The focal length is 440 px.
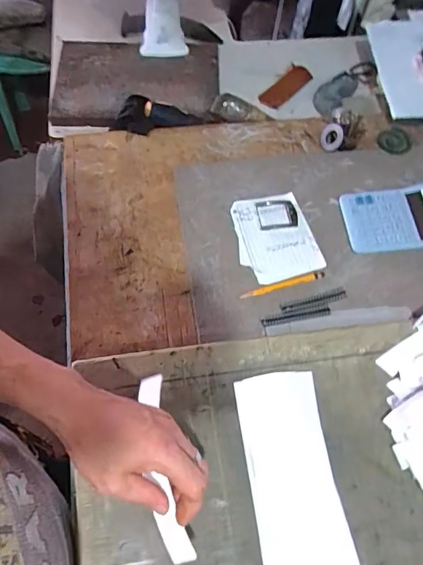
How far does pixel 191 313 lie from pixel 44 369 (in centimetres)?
23.3

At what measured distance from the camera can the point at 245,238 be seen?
24.16 inches

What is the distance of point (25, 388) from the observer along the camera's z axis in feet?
1.10

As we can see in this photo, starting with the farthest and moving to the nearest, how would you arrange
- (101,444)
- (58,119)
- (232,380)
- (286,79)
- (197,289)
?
(286,79) → (58,119) → (197,289) → (232,380) → (101,444)

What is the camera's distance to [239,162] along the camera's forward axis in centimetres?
68.1

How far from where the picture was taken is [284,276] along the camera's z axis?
586mm

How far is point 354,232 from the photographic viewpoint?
620mm

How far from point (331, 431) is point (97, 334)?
29.3 centimetres

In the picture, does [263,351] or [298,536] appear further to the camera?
[263,351]

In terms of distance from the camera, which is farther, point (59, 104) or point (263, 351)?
point (59, 104)

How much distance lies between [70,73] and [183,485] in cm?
71.5

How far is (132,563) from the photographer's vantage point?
1.336 feet

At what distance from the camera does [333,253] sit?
609 mm

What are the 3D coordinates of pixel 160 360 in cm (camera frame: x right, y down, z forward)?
(-5.9, 9.0, 50.0)

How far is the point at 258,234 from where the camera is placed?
2.025 ft

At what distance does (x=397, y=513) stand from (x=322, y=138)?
520 mm

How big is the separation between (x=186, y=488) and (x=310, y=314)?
0.956 feet

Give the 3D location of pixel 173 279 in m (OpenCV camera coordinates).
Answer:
(-0.050, -0.003, 0.574)

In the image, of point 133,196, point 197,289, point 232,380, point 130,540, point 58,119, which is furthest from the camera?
point 58,119

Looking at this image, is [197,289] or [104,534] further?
[197,289]

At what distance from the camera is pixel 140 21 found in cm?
85.0

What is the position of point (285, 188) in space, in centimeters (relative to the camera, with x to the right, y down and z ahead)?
(10.8, -13.7, 65.4)

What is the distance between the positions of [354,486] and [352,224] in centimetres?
34.2
